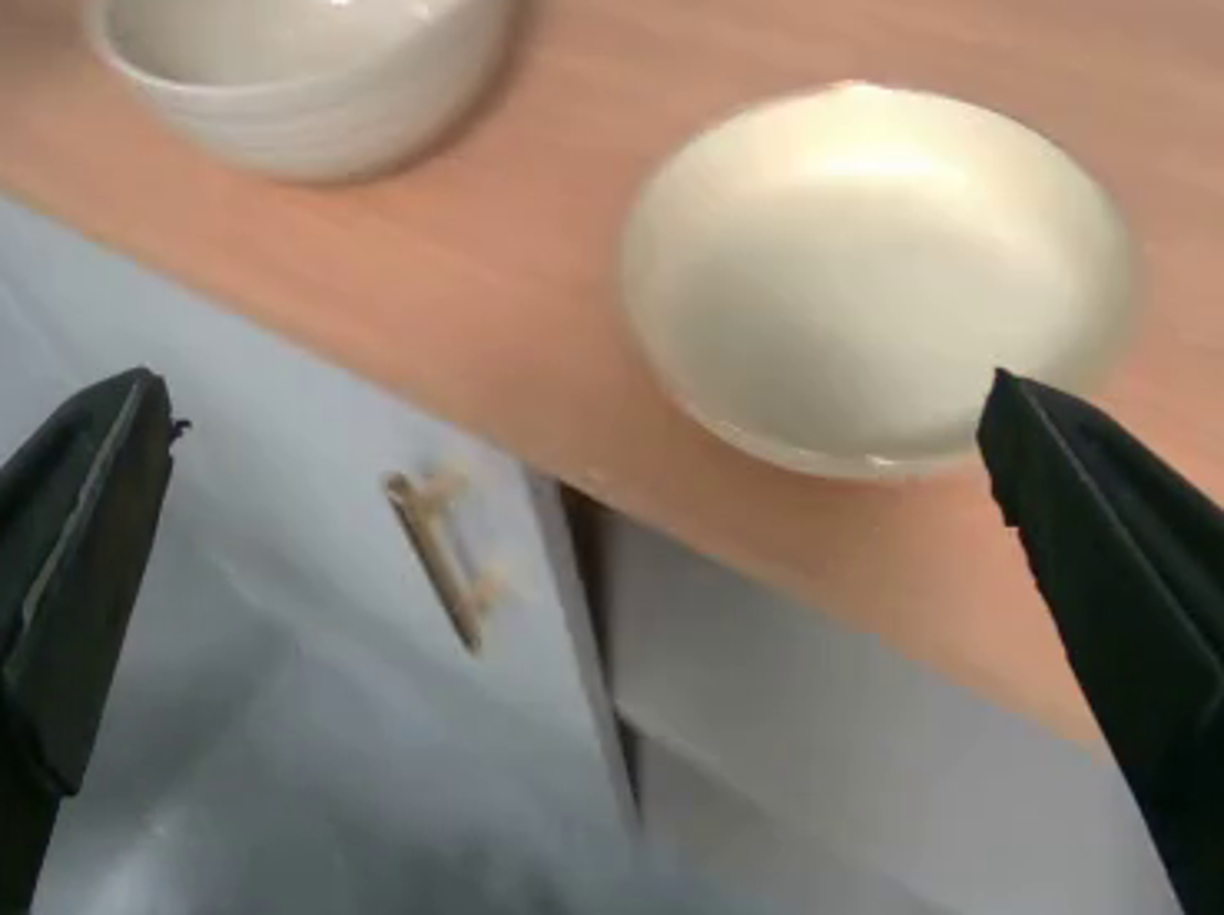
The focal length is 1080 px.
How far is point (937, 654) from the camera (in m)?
0.27
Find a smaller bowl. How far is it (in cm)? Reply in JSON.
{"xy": [303, 1], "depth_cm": 44.5}
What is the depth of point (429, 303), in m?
0.36
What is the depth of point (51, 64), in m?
0.48
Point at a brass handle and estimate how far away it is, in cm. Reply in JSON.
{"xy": [422, 498], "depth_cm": 46.8}
